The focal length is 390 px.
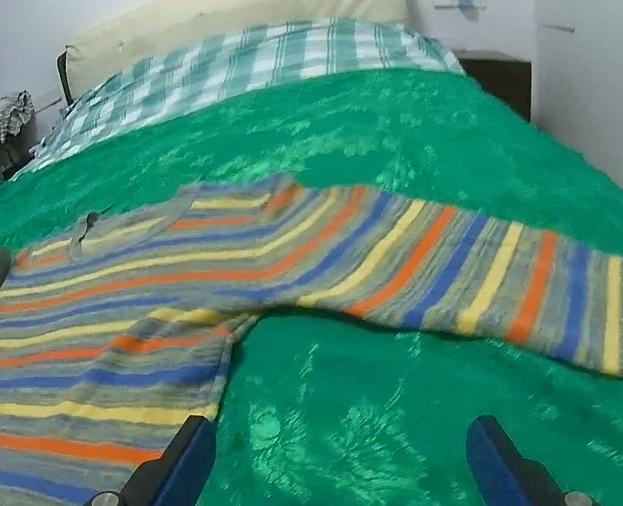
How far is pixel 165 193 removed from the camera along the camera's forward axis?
1.602 feet

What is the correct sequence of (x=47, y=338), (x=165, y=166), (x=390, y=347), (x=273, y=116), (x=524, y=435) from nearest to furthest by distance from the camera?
(x=524, y=435)
(x=390, y=347)
(x=47, y=338)
(x=165, y=166)
(x=273, y=116)

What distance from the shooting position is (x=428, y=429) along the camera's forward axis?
174 millimetres

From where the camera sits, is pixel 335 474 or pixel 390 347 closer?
pixel 335 474

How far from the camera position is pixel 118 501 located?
0.066 m

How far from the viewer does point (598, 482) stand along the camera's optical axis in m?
0.126

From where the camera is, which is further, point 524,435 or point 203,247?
point 203,247

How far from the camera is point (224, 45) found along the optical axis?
139.0cm

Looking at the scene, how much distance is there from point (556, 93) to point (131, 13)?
6.447 feet

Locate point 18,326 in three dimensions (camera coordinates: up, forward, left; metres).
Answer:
(-0.059, 0.313, 0.297)

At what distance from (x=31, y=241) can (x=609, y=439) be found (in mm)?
698

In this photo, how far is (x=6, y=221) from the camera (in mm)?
676

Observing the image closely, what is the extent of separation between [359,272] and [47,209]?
0.646m

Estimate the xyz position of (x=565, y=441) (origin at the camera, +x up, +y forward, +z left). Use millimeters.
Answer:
(-89, 150, -128)

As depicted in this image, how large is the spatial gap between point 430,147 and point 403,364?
326 millimetres

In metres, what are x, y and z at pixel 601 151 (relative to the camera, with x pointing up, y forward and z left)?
(0.445, 1.189, -1.092)

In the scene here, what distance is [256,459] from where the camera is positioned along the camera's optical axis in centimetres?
17.6

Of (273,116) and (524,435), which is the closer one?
(524,435)

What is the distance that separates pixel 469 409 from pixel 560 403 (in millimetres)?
52

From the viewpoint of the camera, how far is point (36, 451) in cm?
18.7

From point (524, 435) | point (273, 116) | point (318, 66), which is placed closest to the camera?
point (524, 435)

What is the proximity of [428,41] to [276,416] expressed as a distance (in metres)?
1.476

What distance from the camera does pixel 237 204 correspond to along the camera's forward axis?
1.269 ft
